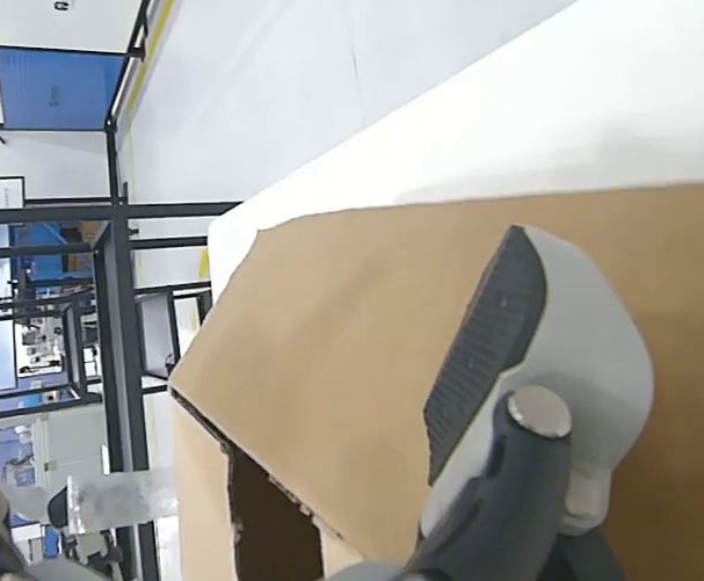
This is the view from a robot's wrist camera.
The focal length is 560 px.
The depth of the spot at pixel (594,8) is 25.2 cm.
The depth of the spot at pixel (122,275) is 84.5 cm.
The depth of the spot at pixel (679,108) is 23.0 cm.
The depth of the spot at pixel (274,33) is 196.7 cm.
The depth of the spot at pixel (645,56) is 23.6 cm.
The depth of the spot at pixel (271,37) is 198.7 cm.
